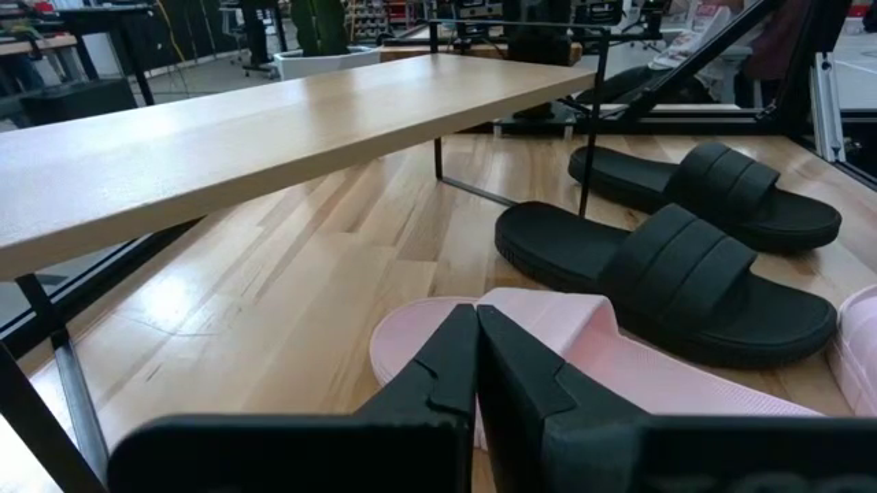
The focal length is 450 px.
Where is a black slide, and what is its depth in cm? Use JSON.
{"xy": [732, 321], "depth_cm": 27.9}
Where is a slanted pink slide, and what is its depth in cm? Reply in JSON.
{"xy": [570, 322], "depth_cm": 24.3}
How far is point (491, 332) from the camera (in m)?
0.088
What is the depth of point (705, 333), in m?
0.273
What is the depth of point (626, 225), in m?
0.436
